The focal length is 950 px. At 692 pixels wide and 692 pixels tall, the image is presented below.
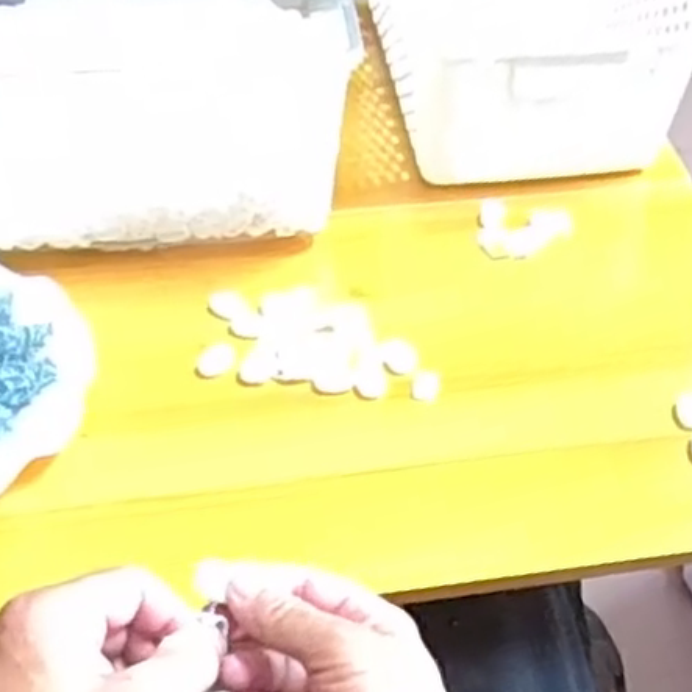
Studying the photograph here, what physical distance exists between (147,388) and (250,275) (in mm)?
112

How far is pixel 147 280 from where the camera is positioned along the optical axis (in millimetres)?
598

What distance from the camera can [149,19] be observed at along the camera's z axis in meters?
0.759

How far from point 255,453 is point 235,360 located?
0.058 metres

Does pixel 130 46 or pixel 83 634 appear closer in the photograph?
pixel 83 634

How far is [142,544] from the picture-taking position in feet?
1.714

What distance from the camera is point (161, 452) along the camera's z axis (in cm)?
53.2

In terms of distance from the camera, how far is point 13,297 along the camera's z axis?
1.902 feet

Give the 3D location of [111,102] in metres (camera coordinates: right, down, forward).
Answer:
(-0.170, -0.176, 0.713)

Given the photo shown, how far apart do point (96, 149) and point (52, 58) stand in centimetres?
9.8

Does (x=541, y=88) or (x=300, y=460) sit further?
(x=541, y=88)

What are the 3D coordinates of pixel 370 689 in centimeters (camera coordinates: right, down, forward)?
(0.9, 13.1, 35.2)

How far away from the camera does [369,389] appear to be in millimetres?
548

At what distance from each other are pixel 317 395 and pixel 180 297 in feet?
0.368

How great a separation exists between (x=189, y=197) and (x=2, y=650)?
1.107 feet

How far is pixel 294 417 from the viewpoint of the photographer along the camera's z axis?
1.809ft

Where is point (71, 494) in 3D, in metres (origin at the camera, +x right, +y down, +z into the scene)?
(-0.147, 0.080, 0.510)

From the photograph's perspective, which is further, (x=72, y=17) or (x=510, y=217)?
(x=72, y=17)

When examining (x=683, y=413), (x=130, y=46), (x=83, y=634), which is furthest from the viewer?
(x=130, y=46)

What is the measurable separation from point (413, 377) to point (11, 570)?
9.49 inches

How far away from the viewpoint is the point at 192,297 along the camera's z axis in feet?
1.961

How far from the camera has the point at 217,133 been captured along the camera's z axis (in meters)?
0.699

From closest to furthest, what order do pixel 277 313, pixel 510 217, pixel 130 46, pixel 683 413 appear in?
pixel 683 413 → pixel 277 313 → pixel 510 217 → pixel 130 46
